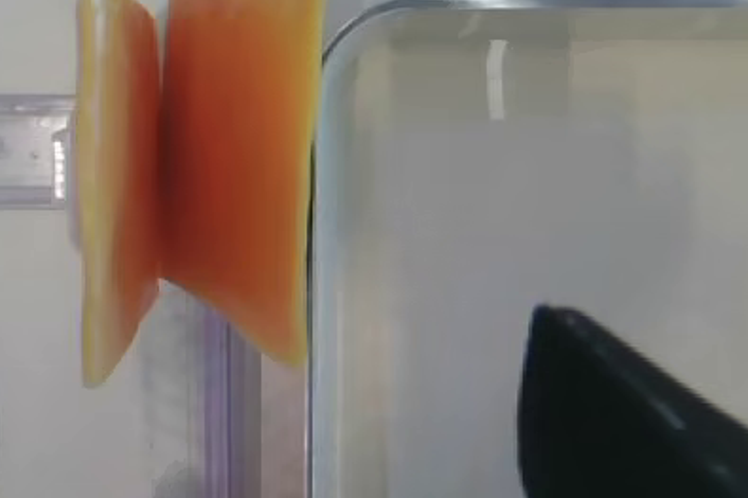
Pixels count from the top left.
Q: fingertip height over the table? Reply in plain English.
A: The tips are 15.9 centimetres up.
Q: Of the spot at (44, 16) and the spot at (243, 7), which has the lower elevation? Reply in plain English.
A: It's the spot at (44, 16).
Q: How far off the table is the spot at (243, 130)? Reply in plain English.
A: Its height is 6.0 centimetres.
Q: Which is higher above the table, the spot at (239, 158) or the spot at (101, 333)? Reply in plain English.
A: The spot at (101, 333) is higher.
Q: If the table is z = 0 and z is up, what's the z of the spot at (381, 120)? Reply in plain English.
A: Its height is 0.0 centimetres.
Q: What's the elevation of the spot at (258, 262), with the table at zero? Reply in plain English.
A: Its height is 6.9 centimetres.
